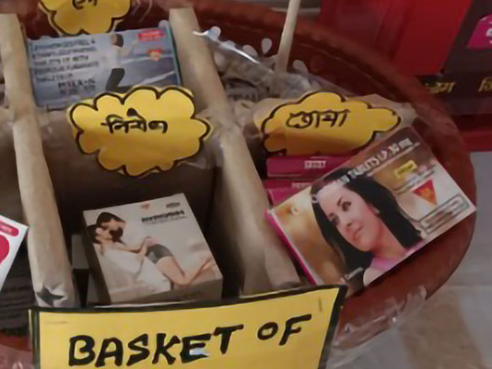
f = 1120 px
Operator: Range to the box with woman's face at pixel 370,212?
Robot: 62.5 centimetres.
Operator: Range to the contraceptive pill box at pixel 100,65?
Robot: 71.5 centimetres.
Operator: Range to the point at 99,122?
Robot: 65.2 centimetres.
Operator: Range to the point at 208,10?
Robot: 77.7 centimetres.
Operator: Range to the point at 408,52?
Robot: 77.9 centimetres.
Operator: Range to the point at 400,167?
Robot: 64.0 centimetres.
